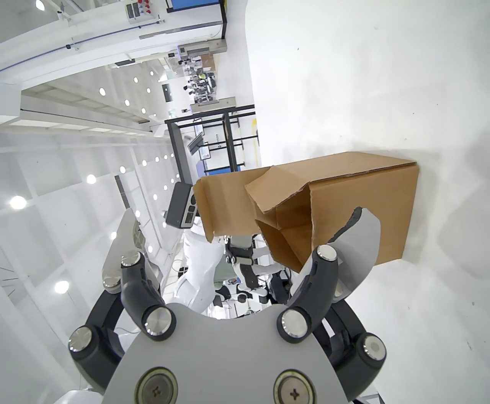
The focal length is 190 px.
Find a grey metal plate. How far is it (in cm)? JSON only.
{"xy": [234, 361], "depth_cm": 5.1}
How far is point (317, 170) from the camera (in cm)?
14.4
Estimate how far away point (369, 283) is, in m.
0.19
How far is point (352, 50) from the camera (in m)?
0.14
